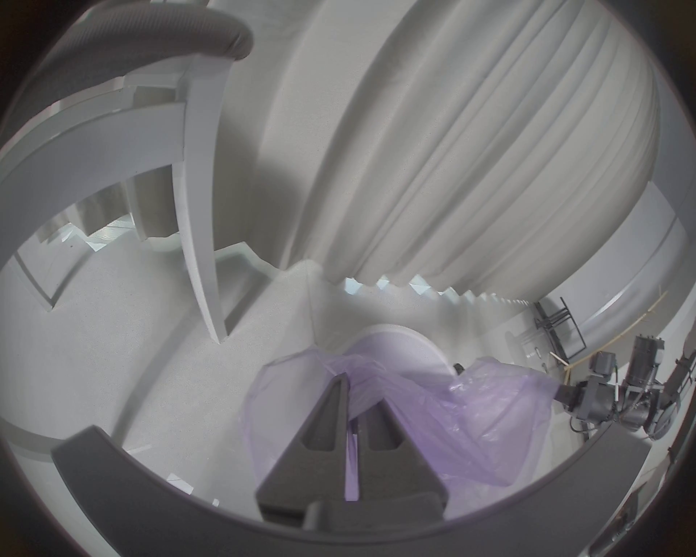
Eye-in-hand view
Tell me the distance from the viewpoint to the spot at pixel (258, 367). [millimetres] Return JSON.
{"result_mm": 345}
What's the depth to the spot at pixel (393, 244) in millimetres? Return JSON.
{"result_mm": 471}
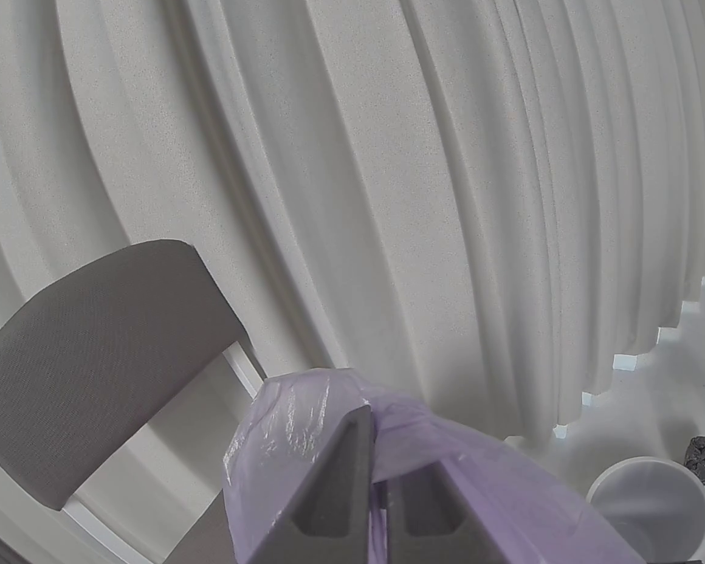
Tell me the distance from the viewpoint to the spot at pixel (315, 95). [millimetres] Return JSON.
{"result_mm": 413}
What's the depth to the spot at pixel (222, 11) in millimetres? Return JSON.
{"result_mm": 296}
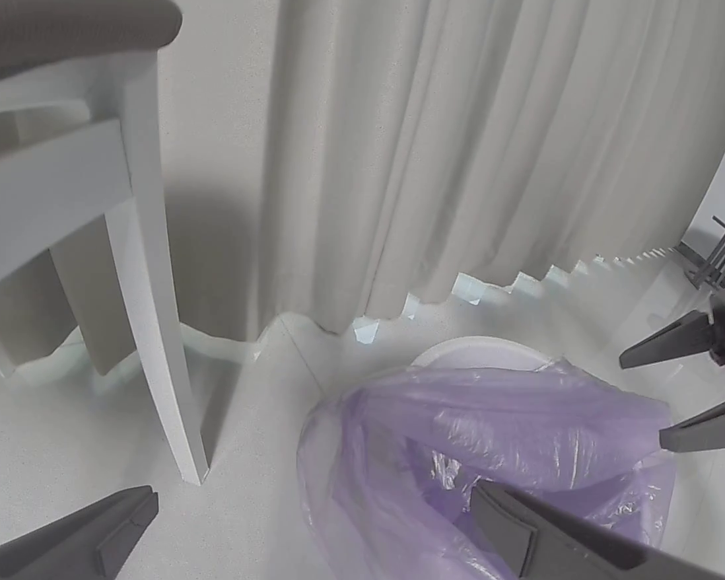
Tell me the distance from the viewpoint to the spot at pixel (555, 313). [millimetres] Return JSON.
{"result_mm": 906}
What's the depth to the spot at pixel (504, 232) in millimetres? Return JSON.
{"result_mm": 779}
